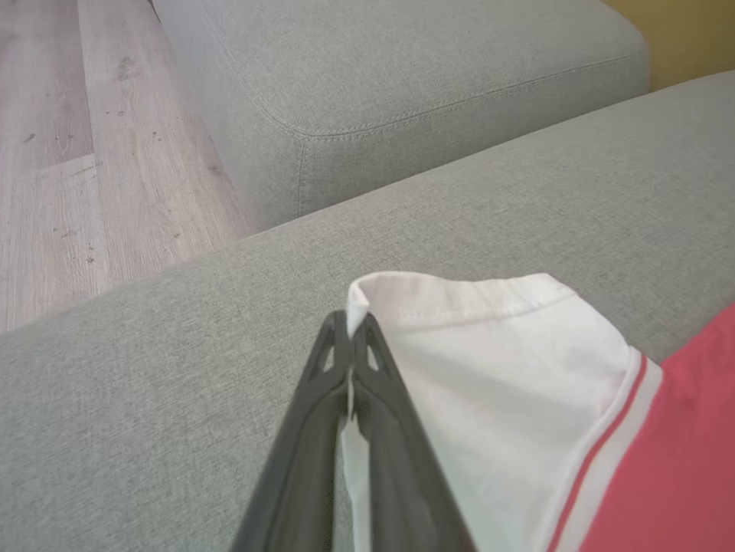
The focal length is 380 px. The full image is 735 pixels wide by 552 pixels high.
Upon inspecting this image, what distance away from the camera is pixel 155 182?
77.8 cm

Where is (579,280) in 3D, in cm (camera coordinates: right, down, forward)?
(11.8, 0.2, 21.3)

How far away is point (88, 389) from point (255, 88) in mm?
341

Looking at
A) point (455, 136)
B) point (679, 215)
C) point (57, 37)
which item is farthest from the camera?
point (57, 37)

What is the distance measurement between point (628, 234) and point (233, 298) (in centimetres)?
24.2

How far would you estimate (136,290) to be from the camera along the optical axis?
22.2cm

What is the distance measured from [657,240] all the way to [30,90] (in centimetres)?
141.3

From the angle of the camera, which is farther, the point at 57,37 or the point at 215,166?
the point at 57,37

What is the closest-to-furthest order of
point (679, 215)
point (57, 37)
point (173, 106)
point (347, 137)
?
point (679, 215)
point (347, 137)
point (173, 106)
point (57, 37)

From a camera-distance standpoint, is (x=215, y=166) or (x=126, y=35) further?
(x=126, y=35)

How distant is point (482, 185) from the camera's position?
277mm

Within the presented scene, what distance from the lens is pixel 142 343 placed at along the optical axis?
19.2 cm

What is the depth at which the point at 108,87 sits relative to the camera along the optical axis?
0.98 metres

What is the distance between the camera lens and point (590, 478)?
0.466ft

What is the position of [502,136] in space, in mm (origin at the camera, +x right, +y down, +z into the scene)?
(151, -157, 433)

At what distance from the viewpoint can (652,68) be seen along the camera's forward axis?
556 mm

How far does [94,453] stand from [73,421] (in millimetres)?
23

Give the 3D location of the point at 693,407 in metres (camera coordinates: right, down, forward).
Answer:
(0.145, 0.058, 0.165)

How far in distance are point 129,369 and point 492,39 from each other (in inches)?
18.93

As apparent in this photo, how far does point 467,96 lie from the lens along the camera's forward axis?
40.2cm

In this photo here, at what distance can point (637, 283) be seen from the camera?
0.21 metres

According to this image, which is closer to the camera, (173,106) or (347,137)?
(347,137)

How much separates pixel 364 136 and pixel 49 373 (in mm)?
310
